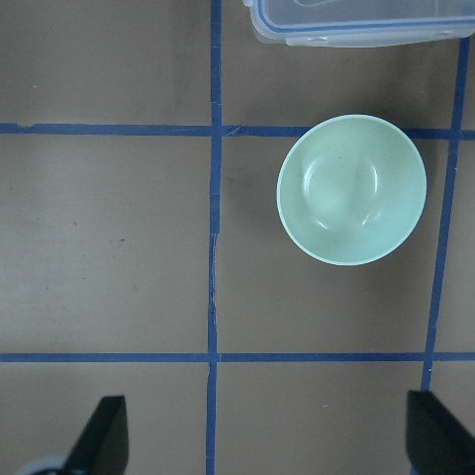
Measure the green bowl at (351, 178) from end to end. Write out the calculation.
True span ≈ 13.5 cm
Endpoints: (351, 115), (351, 264)
Span in the image = 264 - 115 = 149 px
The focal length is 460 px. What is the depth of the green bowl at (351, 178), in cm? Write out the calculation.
Depth = focal length * true span / span in the image = 460 * 13.5 / 149 = 41.7 cm
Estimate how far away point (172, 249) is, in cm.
47.6
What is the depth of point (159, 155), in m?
0.456
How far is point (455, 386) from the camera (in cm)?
51.8
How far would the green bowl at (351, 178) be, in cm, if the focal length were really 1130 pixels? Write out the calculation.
Depth = focal length * true span / span in the image = 1130 * 13.5 / 149 = 102.4 cm
